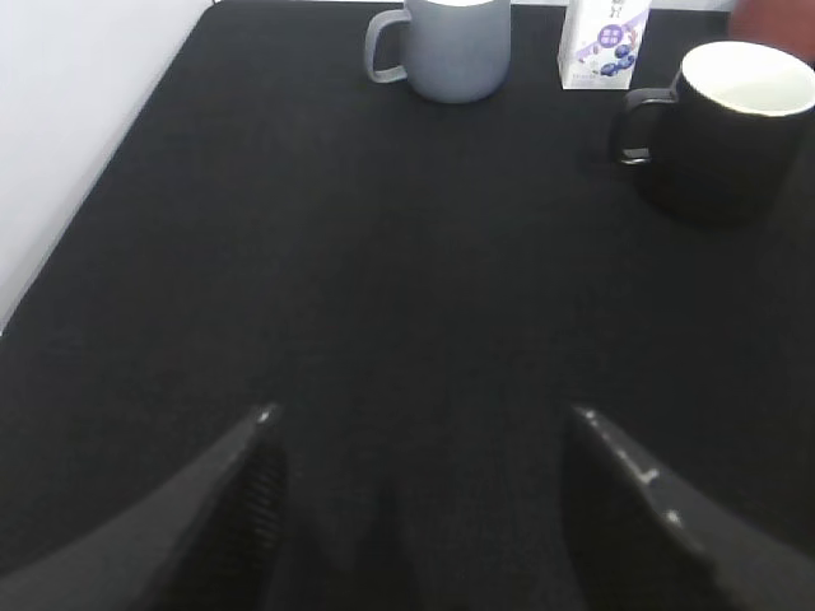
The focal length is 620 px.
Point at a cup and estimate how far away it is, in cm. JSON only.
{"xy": [453, 38], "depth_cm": 46.6}
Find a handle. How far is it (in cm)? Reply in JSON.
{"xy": [395, 75], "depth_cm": 50.5}
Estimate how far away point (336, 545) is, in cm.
27.6
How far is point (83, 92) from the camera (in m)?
0.47
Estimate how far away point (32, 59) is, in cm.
42.2
